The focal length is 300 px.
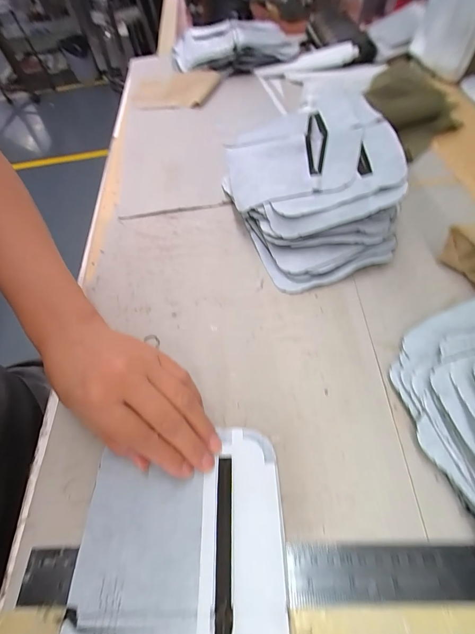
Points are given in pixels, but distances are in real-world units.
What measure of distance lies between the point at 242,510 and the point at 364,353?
156mm

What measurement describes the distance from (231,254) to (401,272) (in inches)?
6.97

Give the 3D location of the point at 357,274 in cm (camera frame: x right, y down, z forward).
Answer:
(12.0, -4.3, 29.6)

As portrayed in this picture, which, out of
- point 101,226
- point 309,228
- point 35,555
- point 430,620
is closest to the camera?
point 430,620

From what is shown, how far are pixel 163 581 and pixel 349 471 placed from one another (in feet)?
0.458

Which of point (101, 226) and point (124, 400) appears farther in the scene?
point (101, 226)

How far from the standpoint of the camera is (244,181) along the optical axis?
318 millimetres

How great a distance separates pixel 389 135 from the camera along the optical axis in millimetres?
299

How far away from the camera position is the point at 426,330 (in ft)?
0.823

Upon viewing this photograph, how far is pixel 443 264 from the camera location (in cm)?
30.3

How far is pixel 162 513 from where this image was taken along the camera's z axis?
20.2cm

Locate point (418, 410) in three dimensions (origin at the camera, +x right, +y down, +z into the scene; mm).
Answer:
(134, 70, 219)

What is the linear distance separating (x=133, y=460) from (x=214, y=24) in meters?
0.786

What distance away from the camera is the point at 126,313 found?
29.3 cm

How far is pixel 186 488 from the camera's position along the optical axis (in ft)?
0.688

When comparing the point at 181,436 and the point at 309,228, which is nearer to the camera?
the point at 181,436

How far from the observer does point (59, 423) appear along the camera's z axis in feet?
0.756

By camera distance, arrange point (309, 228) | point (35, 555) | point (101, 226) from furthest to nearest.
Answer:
point (101, 226) > point (309, 228) > point (35, 555)

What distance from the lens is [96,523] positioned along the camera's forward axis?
20.0 centimetres

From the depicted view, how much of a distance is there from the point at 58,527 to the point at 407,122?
0.597 m

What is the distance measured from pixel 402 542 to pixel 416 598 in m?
0.026

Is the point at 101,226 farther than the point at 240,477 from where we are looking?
Yes

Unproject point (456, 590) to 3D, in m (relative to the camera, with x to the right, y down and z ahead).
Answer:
(0.129, 0.161, 0.174)
